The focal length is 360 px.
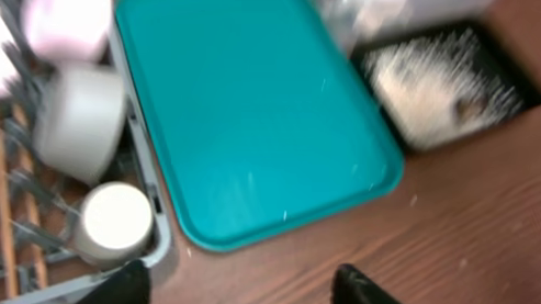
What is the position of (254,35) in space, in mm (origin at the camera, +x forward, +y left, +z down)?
(542, 26, -177)

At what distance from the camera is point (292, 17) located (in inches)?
22.66

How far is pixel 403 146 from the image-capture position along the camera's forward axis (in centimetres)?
49.5

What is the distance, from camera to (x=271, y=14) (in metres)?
0.568

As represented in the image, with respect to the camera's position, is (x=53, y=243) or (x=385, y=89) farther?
(x=385, y=89)

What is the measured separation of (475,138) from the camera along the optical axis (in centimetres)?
55.7

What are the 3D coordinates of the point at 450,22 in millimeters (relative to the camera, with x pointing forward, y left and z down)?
(616, -299, -216)

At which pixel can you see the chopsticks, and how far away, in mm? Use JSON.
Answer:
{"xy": [0, 206], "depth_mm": 347}

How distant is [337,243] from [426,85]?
301 millimetres

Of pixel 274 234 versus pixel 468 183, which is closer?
pixel 274 234

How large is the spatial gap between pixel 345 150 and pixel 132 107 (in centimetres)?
28.4

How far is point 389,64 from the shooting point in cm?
57.6

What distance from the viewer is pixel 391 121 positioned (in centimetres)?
50.6

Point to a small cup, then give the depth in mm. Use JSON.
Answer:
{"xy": [115, 221], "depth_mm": 290}

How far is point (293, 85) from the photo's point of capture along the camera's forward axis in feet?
1.706

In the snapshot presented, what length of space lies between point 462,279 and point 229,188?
31.0 centimetres

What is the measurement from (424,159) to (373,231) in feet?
0.455

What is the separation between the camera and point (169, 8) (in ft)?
1.732
